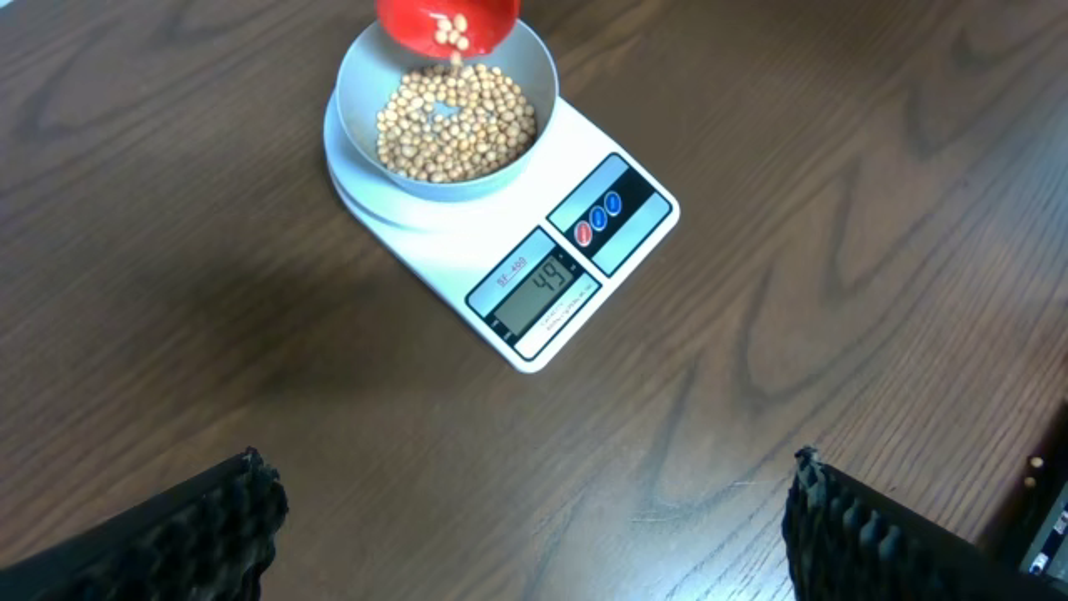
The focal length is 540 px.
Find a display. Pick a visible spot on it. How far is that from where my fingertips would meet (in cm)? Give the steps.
Where the fingertips would meet: pixel (532, 492), depth: about 9.5 cm
Display: pixel (551, 277), depth: about 33.7 cm
Forward = object depth - fingertip depth = 33.7 - 9.5 = 24.2 cm
Right of the fingertips: about 1.0 cm
Down from the fingertips: about -4.8 cm
Straight-line distance = sqrt(forward^2 + right^2 + down^2) = sqrt(24.2^2 + 1.0^2 + (-4.8)^2) = 24.7 cm
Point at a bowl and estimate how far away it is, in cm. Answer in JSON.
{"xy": [376, 64], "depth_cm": 31.7}
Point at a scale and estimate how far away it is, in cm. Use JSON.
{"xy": [524, 252], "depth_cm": 33.7}
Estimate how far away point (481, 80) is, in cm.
33.9
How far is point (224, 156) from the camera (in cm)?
36.8
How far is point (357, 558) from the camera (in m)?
0.303
